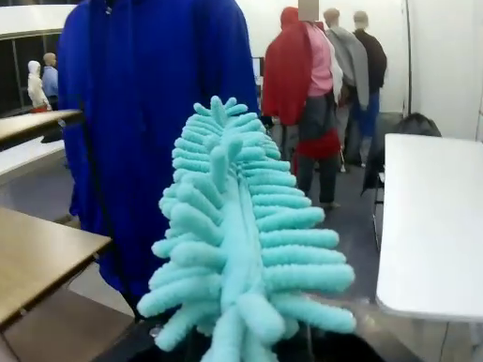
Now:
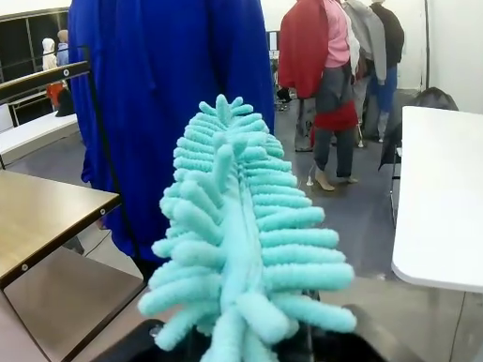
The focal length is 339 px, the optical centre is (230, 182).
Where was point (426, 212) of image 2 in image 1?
[409, 245]
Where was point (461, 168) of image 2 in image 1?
[444, 198]
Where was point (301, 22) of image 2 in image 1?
[285, 51]
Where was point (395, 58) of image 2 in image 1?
[377, 84]
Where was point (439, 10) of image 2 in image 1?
[421, 35]
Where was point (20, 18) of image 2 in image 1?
[6, 39]
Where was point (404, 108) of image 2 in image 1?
[387, 135]
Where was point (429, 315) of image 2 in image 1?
[414, 339]
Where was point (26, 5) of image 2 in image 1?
[13, 25]
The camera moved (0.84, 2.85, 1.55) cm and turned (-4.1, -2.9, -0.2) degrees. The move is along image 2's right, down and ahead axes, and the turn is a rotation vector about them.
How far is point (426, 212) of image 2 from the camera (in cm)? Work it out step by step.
Match in image 1: (409, 245)
Lens distortion: too large to triangulate
Depth ≈ 60.3 cm
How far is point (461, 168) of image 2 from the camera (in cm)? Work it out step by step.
Match in image 1: (444, 198)
Lens distortion: too large to triangulate
Depth ≈ 75.9 cm
